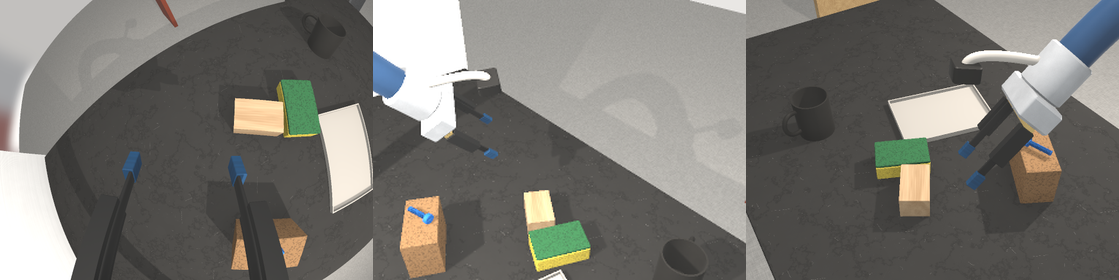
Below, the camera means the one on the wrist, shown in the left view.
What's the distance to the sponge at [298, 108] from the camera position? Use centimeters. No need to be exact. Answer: Somewhere near 22 centimeters.
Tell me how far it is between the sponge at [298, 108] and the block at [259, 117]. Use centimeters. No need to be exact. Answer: roughly 8 centimeters
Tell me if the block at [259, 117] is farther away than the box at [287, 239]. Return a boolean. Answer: True
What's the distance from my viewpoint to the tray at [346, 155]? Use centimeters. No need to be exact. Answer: 21 centimeters.
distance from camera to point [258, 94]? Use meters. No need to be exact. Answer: 0.28 meters.
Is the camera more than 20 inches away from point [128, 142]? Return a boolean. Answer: False
